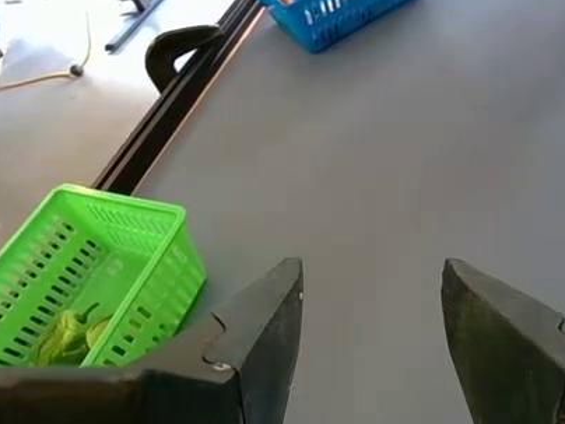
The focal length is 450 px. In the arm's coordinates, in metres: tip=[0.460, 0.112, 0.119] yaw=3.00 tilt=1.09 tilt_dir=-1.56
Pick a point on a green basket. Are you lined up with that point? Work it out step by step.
Green basket: pixel (99, 249)
Spot straight below the gripper: (438, 420)
Gap right in the image ≈ -0.213 m
Gap up in the image ≈ 0.121 m
Image right, in the arm's axes = (cos(yaw), sin(yaw)) = (cos(3.00), sin(3.00)) = (-0.990, 0.141)
Image up, in the arm's axes = (-sin(yaw), cos(yaw)) = (-0.141, -0.990)
Move = gap right × image right + gap up × image up = -0.213 × (-0.990, 0.141) + 0.121 × (-0.141, -0.990) = (0.194, -0.150) m
Goal = tip + move = (0.460, 0.112) + (0.194, -0.150) = (0.654, -0.038) m
Distance to move = √(0.194² + (-0.150)²) = 0.245 m
Lined up (within 0.02 m)? 0.245 ≥ 0.02, so no
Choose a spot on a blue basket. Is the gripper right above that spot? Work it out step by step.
Blue basket: pixel (326, 13)
Spot straight below the gripper: (438, 420)
Gap right in the image ≈ -0.043 m
Gap up in the image ≈ 0.311 m
Image right, in the arm's axes = (cos(yaw), sin(yaw)) = (cos(3.00), sin(3.00)) = (-0.990, 0.141)
Image up, in the arm's axes = (-sin(yaw), cos(yaw)) = (-0.141, -0.990)
Move = gap right × image right + gap up × image up = -0.043 × (-0.990, 0.141) + 0.311 × (-0.141, -0.990) = (-0.001, -0.314) m
Goal = tip + move = (0.460, 0.112) + (-0.001, -0.314) = (0.459, -0.202) m
Distance to move = √((-0.001)² + (-0.314)²) = 0.314 m
Lined up (within 0.02 m)? 0.314 ≥ 0.02, so no
